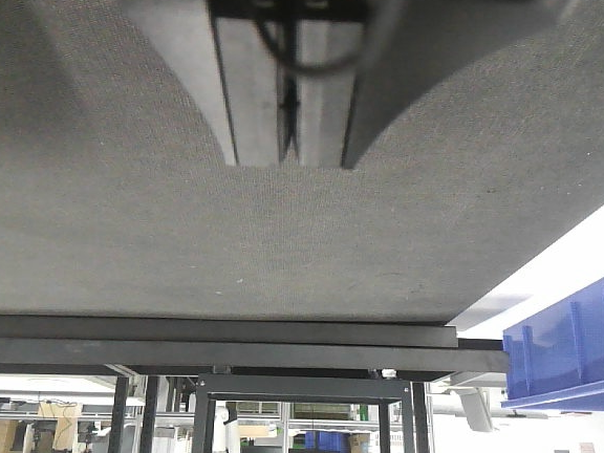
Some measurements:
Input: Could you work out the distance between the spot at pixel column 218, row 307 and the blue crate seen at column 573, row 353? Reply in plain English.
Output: Straight line: 0.566 m.
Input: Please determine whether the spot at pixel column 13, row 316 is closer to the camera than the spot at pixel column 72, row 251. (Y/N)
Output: N.
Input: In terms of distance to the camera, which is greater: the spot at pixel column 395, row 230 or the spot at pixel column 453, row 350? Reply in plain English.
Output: The spot at pixel column 453, row 350 lies farther out.
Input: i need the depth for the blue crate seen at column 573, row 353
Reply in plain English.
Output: 0.795 m.
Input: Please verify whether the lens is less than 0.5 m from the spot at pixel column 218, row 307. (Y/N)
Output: N.
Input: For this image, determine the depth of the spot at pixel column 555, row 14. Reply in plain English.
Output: About 0.061 m.
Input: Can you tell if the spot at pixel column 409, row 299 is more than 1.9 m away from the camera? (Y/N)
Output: N.
